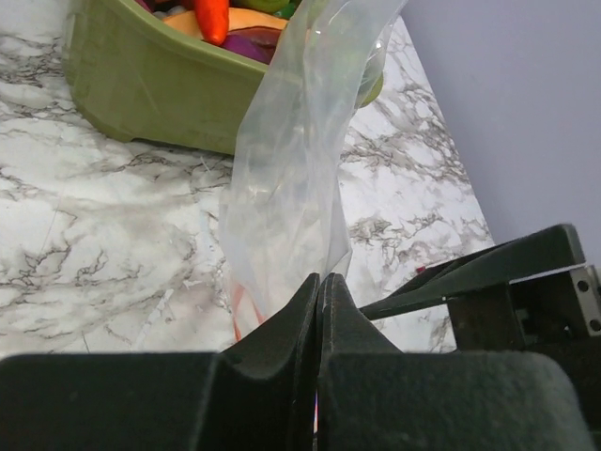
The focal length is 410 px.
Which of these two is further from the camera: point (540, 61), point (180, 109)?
point (540, 61)
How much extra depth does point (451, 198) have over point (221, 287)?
0.321 m
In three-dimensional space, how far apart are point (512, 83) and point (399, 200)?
0.372 m
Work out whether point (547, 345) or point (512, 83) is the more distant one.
point (512, 83)
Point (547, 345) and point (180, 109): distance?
0.322 m
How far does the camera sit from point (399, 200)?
0.639 m
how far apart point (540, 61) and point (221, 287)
0.711 m
